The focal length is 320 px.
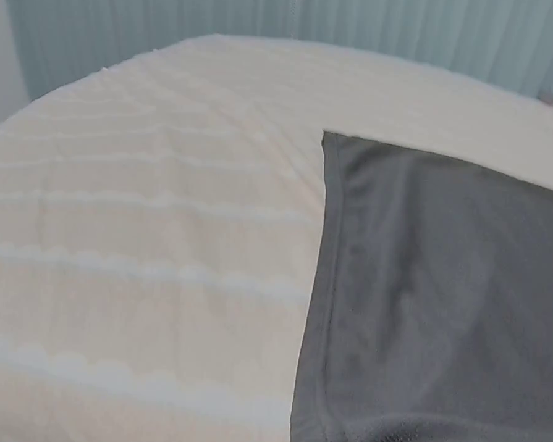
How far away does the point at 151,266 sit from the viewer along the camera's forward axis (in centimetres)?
21.1

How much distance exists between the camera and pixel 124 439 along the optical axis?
0.435 feet

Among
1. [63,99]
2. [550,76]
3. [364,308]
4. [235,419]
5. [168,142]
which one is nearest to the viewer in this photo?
[235,419]

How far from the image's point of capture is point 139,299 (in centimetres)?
18.8

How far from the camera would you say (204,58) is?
2.725ft

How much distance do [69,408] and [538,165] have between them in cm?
68.1

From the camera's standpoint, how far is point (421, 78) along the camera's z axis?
90.0cm

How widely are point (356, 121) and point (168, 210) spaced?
31.7cm

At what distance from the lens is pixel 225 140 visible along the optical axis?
376 mm

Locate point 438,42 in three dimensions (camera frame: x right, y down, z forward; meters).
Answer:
(0.738, -0.916, 1.429)

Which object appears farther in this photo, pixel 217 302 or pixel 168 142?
pixel 168 142

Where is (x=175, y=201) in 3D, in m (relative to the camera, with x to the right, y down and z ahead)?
(-0.085, -0.018, 0.274)

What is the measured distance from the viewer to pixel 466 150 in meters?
0.439

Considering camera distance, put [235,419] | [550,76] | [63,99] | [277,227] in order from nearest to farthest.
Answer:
[235,419] < [277,227] < [63,99] < [550,76]

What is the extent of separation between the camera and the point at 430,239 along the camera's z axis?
0.811 feet

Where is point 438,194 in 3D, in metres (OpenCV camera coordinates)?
(0.161, -0.034, 0.309)

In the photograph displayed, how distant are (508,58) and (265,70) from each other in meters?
1.458

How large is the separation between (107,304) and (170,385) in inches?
2.79

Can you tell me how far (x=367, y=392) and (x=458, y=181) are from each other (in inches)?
11.61

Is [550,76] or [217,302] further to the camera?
[550,76]

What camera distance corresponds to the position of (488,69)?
1.445 metres

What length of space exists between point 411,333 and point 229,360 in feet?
0.360
